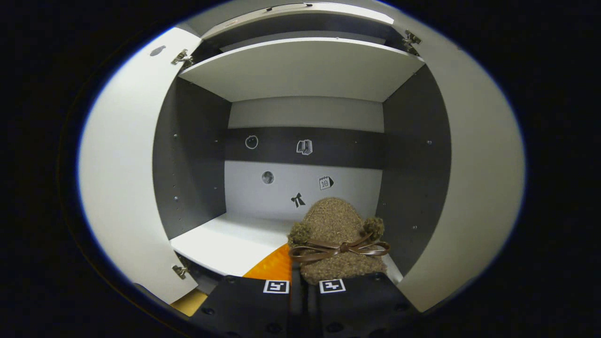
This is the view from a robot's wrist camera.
Q: Depth of the spot at pixel (285, 87) from the viewer in mm?
A: Looks like 348 millimetres.
Q: Could you tell me how far apart the spot at pixel (289, 99) and the spot at pixel (273, 217) really are in mm?
A: 420 millimetres
Q: How far is the spot at pixel (285, 87) located from the spot at pixel (242, 79) in mm?
A: About 120 millimetres.
Q: Depth of the spot at pixel (354, 149) minus depth of the spot at pixel (242, 79) in mm?
A: Close to 106 millimetres.
Q: Tell me the distance between the camera and the spot at pixel (358, 173). Give it in mm.
A: Around 396 millimetres.
Q: Tell me how far into the scene the spot at pixel (348, 154) sits, measured from the camera. Give it in mm.
A: The camera is 396 millimetres from the spot at pixel (348, 154).
Q: I'd like the distance from the camera to the spot at pixel (289, 99). Give it in mm.
A: About 409 millimetres from the camera.
Q: Depth estimate for the spot at pixel (273, 217), please. Give it in mm.
A: Its depth is about 445 millimetres.
